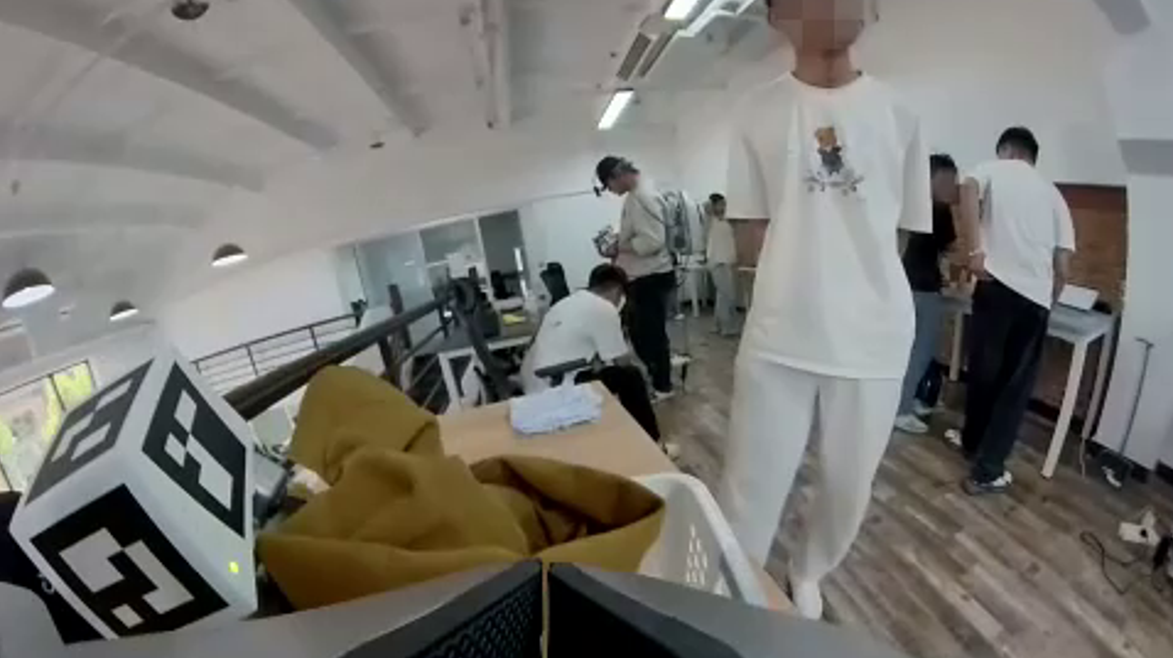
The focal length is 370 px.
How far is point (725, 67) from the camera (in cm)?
325.4
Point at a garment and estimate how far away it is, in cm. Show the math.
Pixel: (577, 330)
Opposite edges: (528, 353), (617, 317)
Span in pixels = sqrt((617 - 528)^2 + (353 - 317)^2) = 96 px
Physical span: about 43.6 cm
Depth = focal length * physical span / span in pixels = 370 * 43.6 / 96 = 168.0 cm
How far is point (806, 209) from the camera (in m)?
0.582
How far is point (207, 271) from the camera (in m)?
4.669
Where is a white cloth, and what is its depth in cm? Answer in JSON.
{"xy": [828, 163], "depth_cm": 52.2}
